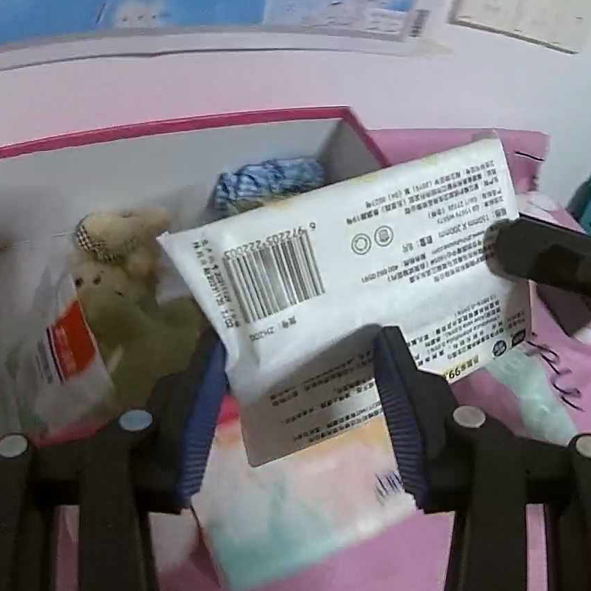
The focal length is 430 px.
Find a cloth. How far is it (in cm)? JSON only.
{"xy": [253, 186], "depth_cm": 30.8}
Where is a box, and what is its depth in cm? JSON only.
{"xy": [18, 201], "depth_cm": 24.1}
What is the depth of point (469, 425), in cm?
7.3
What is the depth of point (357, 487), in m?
0.179
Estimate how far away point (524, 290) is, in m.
0.137
